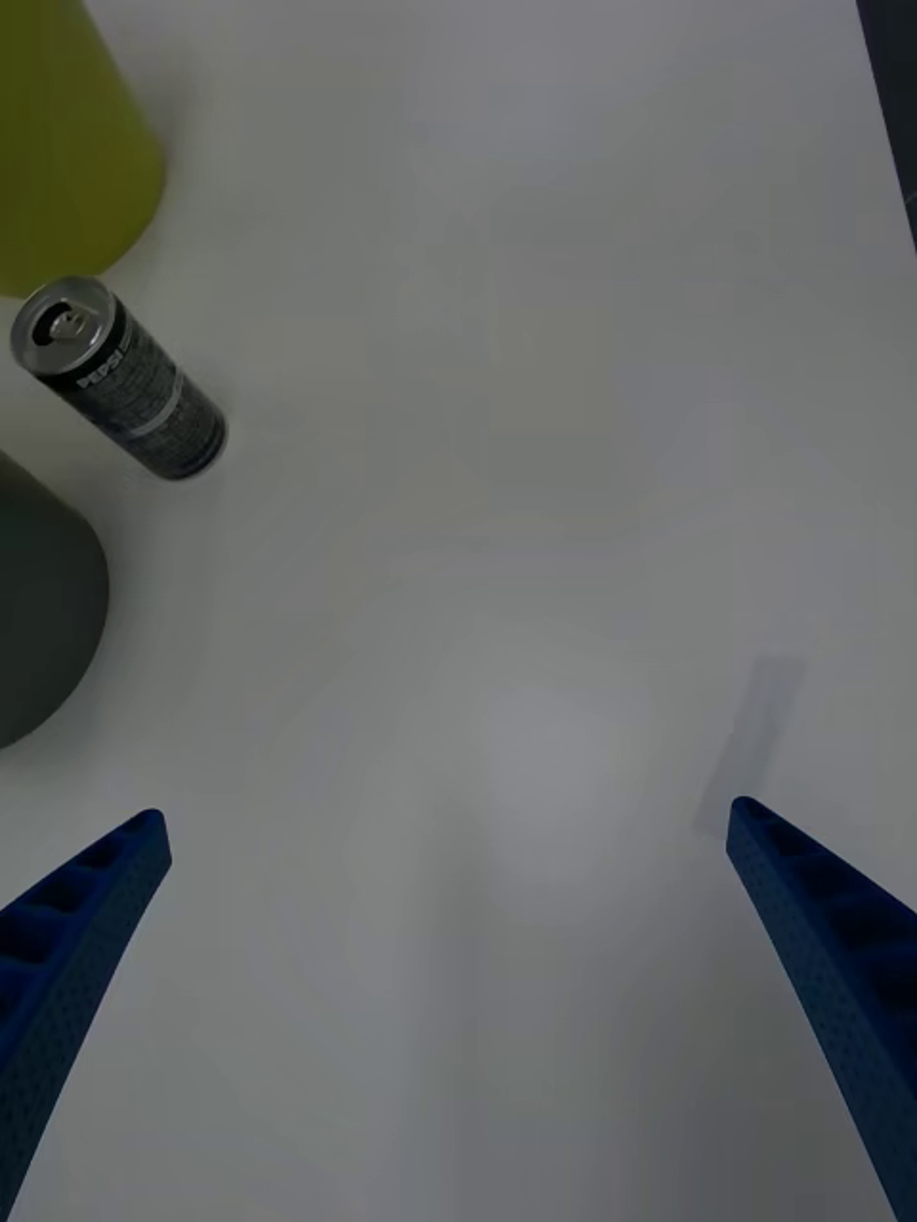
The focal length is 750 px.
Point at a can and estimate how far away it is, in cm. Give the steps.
Pixel: (119, 377)
Opposite edges: (84, 416), (157, 343)
Span in pixels = √((157 - 84)² + (416 - 343)²) = 103 px
True span ≈ 4.9 cm
Depth = focal length × true span / span in pixels = 750 × 4.9 / 103 = 35.7 cm
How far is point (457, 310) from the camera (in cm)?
41.1
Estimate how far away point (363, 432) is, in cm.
40.2
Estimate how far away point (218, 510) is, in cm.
40.9
